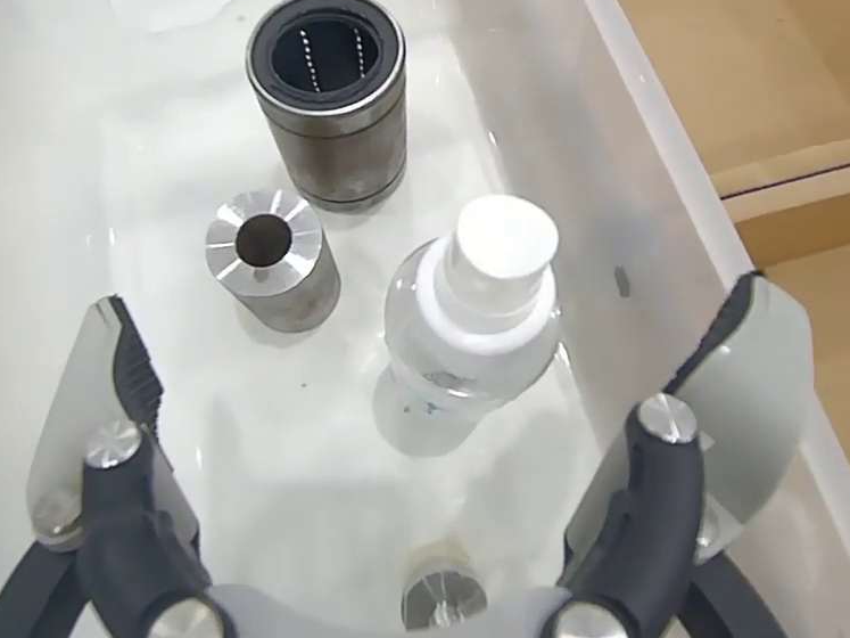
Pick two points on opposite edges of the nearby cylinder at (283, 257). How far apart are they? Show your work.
Actual size: about 3.4 cm
Opposite edges: (225, 287), (324, 237)
Apparent size = sqrt((324 - 225)^2 + (287 - 237)^2) = 111 px
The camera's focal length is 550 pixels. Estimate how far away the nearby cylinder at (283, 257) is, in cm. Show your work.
Distance from the camera = focal length * actual size / apparent size = 550 * 3.4 / 111 = 16.8 cm
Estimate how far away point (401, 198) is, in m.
0.230
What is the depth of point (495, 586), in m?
0.184
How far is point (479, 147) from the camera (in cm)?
23.7
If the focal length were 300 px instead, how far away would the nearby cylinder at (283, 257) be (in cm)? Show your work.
Distance from the camera = focal length * actual size / apparent size = 300 * 3.4 / 111 = 9.2 cm
